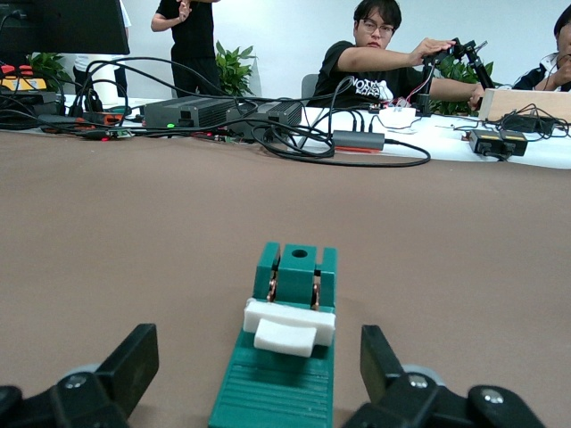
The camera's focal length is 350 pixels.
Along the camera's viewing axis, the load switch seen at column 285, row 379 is 0.134 metres out.
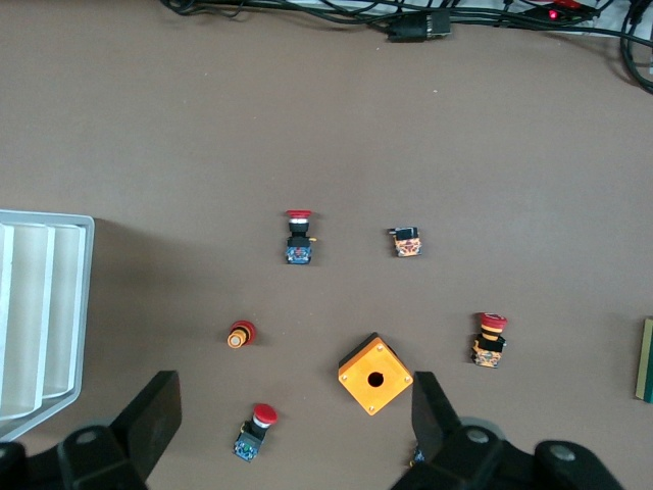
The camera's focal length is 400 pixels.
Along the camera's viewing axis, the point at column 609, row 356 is 0.594 metres out.
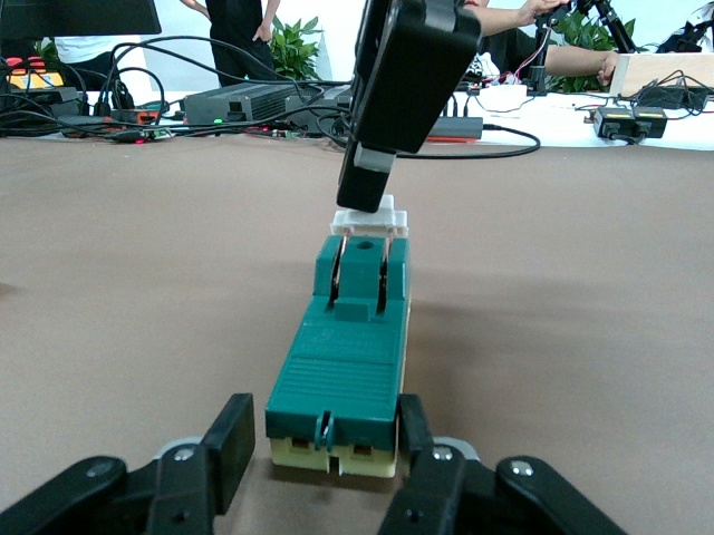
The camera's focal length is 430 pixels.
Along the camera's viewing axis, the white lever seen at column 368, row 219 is 0.222 metres out.
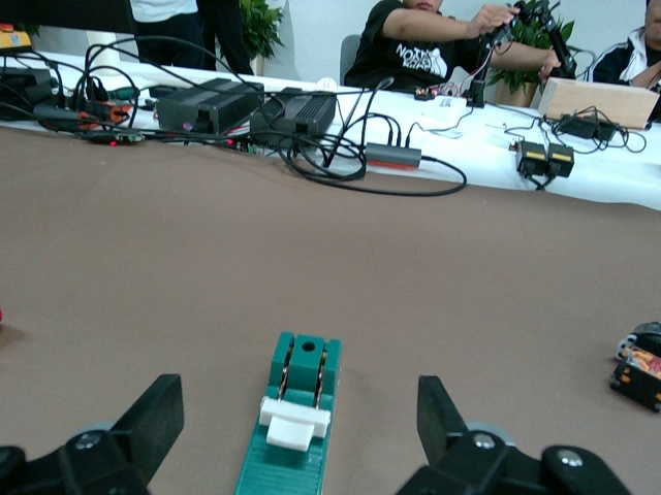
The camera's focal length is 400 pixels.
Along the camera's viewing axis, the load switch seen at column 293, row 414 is 0.216 metres out.
